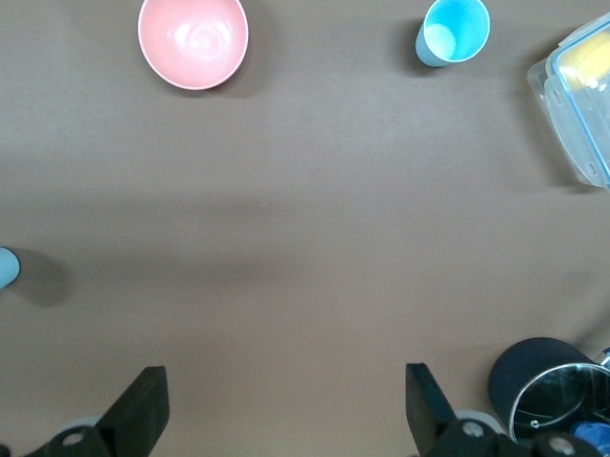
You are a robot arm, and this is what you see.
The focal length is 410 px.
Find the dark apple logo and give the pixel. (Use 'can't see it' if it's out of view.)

can't see it

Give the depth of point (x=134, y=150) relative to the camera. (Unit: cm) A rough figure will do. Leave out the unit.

58

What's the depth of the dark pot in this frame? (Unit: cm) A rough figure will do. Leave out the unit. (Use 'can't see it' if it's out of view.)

59

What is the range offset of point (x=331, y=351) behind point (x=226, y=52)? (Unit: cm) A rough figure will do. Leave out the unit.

10

